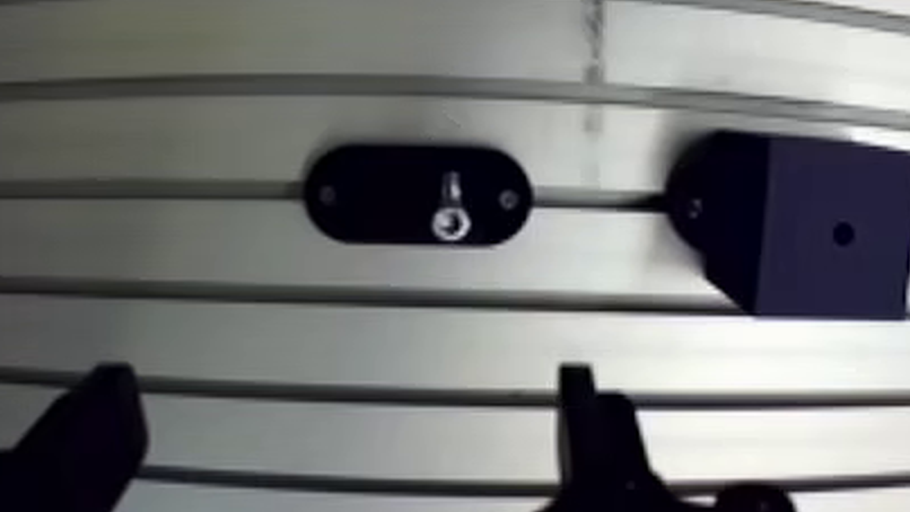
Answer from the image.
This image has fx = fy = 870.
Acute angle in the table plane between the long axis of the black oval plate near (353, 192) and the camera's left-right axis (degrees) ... 3
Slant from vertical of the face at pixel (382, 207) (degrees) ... 75
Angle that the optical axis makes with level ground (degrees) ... 79
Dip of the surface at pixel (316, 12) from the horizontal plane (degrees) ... 0
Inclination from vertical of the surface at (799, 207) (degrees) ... 89
